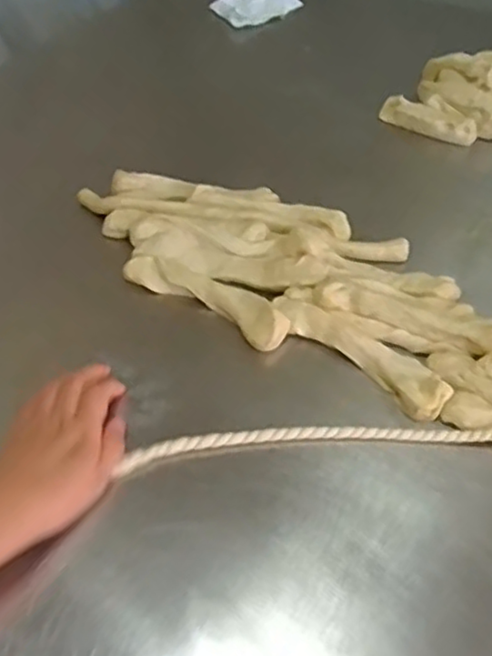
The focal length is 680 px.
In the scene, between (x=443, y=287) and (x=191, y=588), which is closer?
(x=191, y=588)

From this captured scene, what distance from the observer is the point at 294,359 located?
0.604 m

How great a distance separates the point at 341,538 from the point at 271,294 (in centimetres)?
24.3

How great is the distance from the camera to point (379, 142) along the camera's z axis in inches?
33.82

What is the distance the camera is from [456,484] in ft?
1.677

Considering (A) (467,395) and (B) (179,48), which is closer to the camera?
(A) (467,395)

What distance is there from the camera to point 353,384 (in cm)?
58.3

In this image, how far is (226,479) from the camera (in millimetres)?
514

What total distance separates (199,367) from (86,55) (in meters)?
0.628

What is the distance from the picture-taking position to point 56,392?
51.7 cm

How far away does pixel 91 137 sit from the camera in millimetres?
1086

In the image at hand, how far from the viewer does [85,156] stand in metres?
1.096

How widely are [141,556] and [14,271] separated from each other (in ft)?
2.473

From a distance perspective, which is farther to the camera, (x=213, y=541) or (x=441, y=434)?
(x=441, y=434)

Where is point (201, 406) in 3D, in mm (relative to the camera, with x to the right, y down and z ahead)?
(-38, 65, 572)

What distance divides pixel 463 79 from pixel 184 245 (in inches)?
17.47

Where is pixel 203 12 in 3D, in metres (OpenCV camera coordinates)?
(-0.068, -0.503, 1.053)

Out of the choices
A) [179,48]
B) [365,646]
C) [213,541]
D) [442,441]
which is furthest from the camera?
[179,48]

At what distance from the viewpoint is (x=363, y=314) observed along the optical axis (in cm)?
60.5

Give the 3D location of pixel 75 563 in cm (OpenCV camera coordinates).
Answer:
(-12.0, 16.5, 47.8)

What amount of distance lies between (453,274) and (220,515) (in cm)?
34.5

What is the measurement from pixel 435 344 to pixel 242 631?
28.6 cm

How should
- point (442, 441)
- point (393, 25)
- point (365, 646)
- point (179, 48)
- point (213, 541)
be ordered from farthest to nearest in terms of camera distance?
point (393, 25) → point (179, 48) → point (442, 441) → point (213, 541) → point (365, 646)
